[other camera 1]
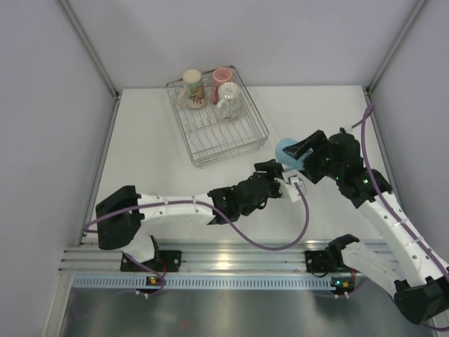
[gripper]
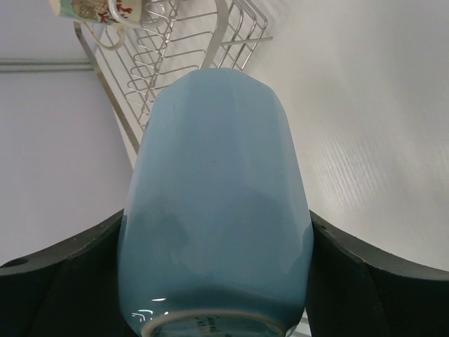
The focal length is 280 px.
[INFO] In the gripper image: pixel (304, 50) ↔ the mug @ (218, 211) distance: 294 mm
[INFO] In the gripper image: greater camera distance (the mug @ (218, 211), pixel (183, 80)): pixel (183, 80)
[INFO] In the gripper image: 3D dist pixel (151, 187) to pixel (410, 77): 261 mm
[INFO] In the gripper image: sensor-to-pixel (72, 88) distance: 847 mm
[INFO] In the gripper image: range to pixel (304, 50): 318 mm
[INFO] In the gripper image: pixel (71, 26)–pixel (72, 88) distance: 201 mm
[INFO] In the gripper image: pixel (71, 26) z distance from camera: 703 mm
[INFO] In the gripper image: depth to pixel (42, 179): 748 mm
